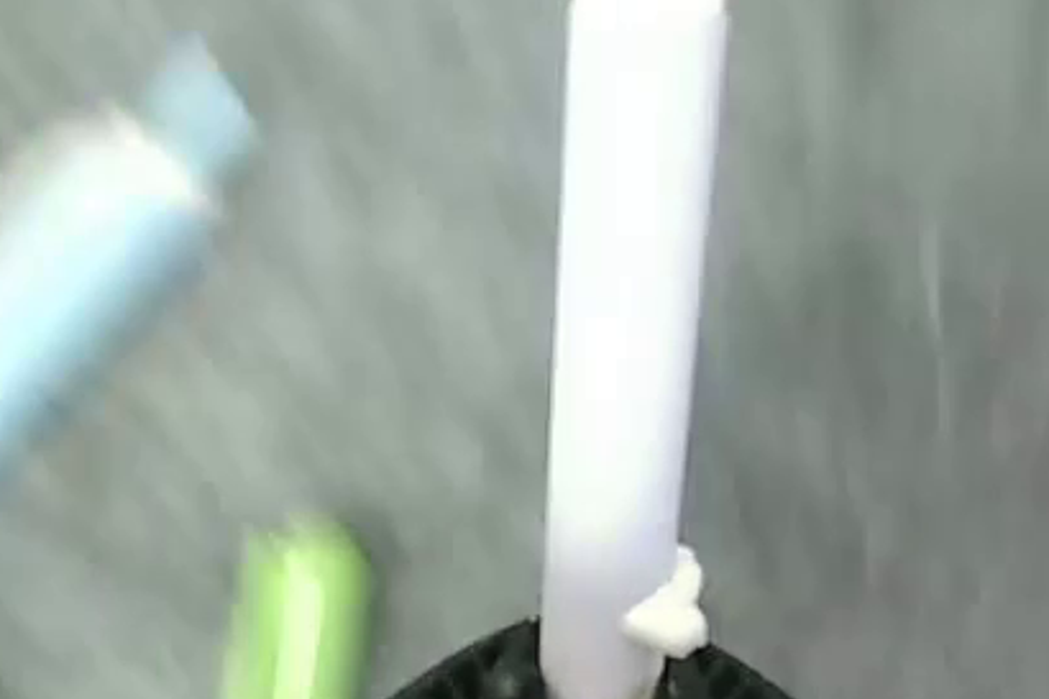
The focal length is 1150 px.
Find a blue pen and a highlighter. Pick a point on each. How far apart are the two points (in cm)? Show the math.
Blue pen: pixel (42, 354), depth ≈ 15.1 cm
Highlighter: pixel (295, 654), depth ≈ 15.8 cm
Offset in the image plane ≈ 5.0 cm
Depth offset = 15.8 - 15.1 = 0.7 cm
Straight-line distance = sqrt(offset in the image plane^2 + depth offset^2) = sqrt(5.0^2 + 0.7^2) = 5.0 cm
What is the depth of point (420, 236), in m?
0.157
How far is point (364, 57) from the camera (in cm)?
15.1
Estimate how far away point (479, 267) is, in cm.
15.9
